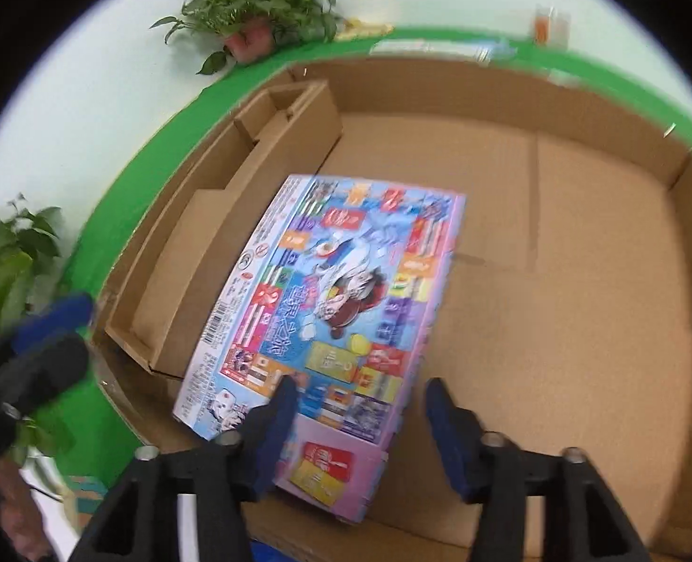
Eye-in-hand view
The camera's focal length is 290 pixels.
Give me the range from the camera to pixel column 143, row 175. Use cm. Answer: About 44.1 cm from the camera.
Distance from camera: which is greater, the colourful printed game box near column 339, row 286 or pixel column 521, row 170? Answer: Pixel column 521, row 170 is farther.
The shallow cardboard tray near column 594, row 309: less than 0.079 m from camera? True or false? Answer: false
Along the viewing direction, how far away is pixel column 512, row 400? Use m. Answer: 0.125 m, roughly.
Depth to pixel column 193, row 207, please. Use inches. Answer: Roughly 7.4 in.
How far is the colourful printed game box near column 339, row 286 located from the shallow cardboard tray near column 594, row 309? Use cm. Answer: Roughly 15.7 cm.
